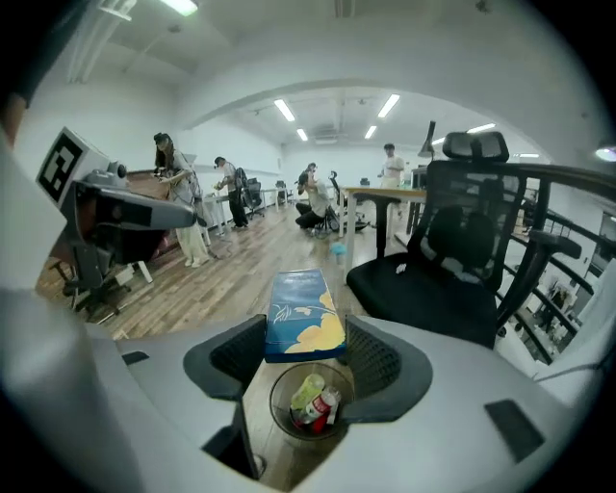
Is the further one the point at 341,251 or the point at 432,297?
the point at 341,251

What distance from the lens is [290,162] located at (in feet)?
18.53

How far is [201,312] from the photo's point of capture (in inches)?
34.78

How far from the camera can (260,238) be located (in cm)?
232.8

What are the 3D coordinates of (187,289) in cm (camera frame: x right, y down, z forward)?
(-111.2, 43.1, 112.4)

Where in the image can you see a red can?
(323, 406)

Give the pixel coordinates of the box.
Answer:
(303, 313)

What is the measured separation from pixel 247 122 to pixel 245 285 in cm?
476.4

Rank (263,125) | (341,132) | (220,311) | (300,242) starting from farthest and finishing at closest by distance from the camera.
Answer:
1. (341,132)
2. (263,125)
3. (300,242)
4. (220,311)

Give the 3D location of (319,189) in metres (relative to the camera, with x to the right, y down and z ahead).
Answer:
(0.211, -0.814, 2.086)

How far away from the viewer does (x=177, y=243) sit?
2204mm

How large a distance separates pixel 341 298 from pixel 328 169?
5.82m

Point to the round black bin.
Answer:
(275, 398)

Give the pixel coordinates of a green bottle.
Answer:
(306, 392)

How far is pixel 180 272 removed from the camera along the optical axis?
1410 millimetres

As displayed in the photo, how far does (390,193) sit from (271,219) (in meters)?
3.16

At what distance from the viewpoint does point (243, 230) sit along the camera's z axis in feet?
9.30

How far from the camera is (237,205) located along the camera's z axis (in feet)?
9.44

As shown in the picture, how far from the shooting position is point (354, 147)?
204.22 inches

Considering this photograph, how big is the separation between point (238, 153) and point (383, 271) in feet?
14.55

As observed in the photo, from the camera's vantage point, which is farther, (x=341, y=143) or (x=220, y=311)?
(x=341, y=143)
